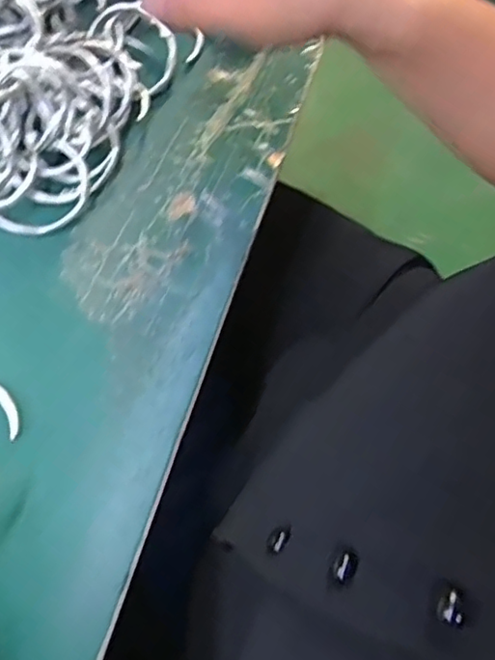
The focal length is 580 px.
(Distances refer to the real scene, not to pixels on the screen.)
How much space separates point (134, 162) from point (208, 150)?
0.05 meters

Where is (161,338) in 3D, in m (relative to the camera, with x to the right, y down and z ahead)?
(-0.049, 0.002, 0.336)

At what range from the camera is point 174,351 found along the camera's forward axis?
334mm

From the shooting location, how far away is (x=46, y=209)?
348mm

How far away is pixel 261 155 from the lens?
0.36 m

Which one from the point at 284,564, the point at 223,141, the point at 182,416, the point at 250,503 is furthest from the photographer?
the point at 223,141

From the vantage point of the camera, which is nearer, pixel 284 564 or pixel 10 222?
pixel 284 564

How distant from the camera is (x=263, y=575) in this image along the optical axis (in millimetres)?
249

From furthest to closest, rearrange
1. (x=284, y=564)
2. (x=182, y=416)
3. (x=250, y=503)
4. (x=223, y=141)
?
1. (x=223, y=141)
2. (x=182, y=416)
3. (x=250, y=503)
4. (x=284, y=564)

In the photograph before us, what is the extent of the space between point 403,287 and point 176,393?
0.23 m

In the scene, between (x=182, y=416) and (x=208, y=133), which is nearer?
(x=182, y=416)

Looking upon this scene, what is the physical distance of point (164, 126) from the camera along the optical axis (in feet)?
1.19

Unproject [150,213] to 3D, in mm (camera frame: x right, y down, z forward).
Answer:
(-61, -74, 351)

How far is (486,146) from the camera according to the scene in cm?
33.6

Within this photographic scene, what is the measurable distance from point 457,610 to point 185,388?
18.4 cm

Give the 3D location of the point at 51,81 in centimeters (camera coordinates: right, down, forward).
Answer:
(-11.8, -15.0, 32.7)

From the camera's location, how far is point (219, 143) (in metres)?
0.36

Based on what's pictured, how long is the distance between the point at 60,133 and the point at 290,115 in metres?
0.15

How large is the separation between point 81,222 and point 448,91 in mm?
227

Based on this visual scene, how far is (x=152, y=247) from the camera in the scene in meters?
0.35

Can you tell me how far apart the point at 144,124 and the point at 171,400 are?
176mm

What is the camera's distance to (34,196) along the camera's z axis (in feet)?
1.13

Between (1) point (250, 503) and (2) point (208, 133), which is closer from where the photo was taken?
(1) point (250, 503)
